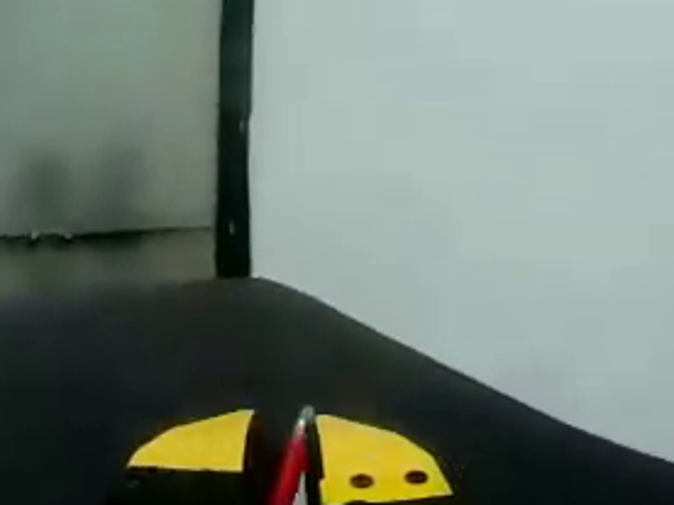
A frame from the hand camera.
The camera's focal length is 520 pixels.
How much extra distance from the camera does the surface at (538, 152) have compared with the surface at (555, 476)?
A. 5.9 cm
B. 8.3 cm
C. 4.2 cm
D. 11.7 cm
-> B. 8.3 cm
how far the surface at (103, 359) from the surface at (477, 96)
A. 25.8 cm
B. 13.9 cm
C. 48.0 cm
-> C. 48.0 cm
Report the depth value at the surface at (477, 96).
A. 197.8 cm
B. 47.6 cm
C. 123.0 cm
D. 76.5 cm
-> B. 47.6 cm
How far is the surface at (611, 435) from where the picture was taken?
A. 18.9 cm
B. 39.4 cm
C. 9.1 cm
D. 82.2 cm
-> B. 39.4 cm
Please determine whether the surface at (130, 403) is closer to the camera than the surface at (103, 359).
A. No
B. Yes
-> B. Yes
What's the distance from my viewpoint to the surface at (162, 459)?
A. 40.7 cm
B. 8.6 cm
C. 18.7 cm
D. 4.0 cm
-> B. 8.6 cm
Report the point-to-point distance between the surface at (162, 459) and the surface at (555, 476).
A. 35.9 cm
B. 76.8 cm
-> A. 35.9 cm
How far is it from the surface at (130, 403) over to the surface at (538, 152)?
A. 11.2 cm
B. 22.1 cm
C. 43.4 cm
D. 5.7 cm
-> C. 43.4 cm
